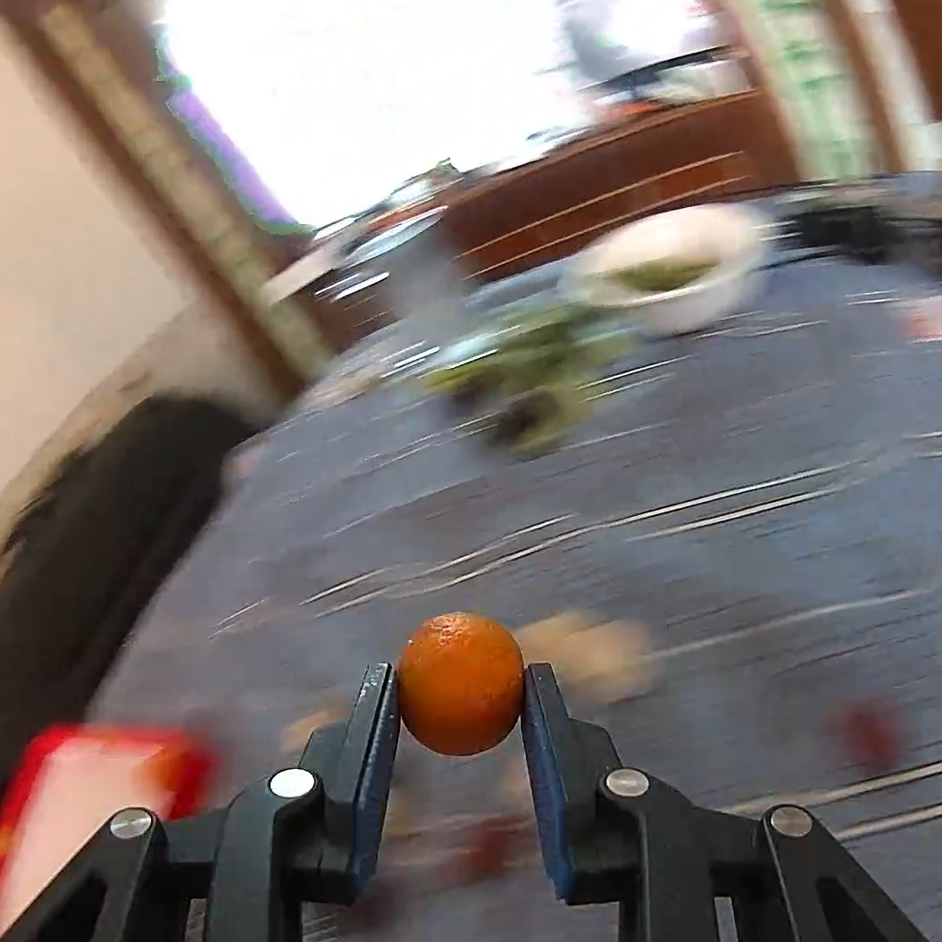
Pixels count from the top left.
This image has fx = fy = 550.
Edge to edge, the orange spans 1.0 in.
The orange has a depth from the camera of 4.0 in.
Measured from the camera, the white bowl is 13.1 in away.
